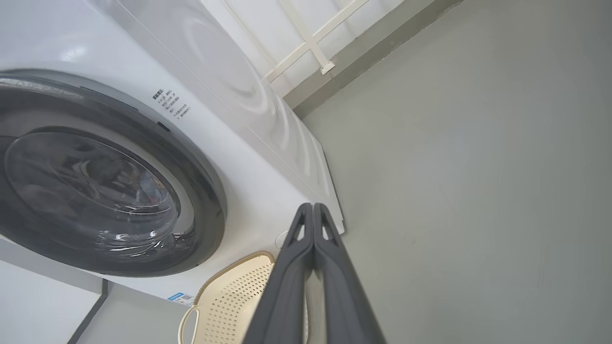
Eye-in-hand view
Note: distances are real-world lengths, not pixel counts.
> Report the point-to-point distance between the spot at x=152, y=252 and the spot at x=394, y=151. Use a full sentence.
Going straight from the spot at x=152, y=252 to the spot at x=394, y=151 covers 64.8 centimeters.
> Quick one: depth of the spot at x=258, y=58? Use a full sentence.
Looking through the camera, the spot at x=258, y=58 is about 106.0 centimeters away.
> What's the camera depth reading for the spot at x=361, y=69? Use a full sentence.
The depth at the spot at x=361, y=69 is 105.2 centimeters.
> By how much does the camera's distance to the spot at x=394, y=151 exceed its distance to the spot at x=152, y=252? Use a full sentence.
The distance from the camera to the spot at x=394, y=151 minus the distance to the spot at x=152, y=252 comes out to 14.3 centimeters.
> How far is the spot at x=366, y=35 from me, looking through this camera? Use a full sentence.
The camera is separated from the spot at x=366, y=35 by 111.3 centimeters.
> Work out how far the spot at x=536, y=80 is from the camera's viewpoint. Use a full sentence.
The camera is separated from the spot at x=536, y=80 by 50.3 centimeters.
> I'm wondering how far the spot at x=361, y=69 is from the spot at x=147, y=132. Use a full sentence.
Going straight from the spot at x=147, y=132 to the spot at x=361, y=69 covers 96.2 centimeters.
